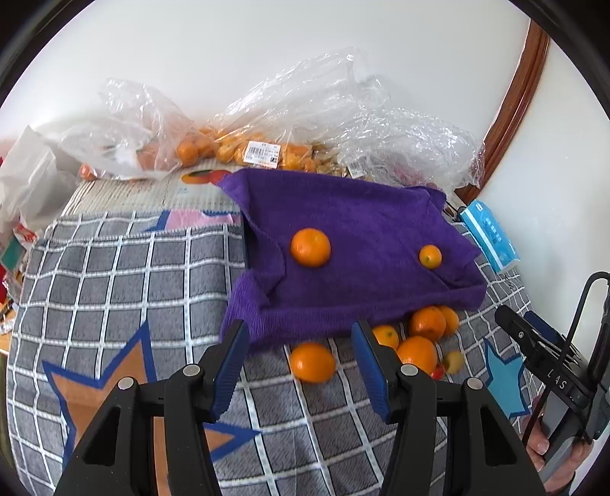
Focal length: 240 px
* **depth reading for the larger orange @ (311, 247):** 23 cm
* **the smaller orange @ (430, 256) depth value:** 28 cm
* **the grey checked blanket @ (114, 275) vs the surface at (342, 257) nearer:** the grey checked blanket @ (114, 275)
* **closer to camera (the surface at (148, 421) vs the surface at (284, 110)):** the surface at (148, 421)
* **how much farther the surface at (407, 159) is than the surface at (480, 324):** 9 cm
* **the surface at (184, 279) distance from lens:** 20 cm
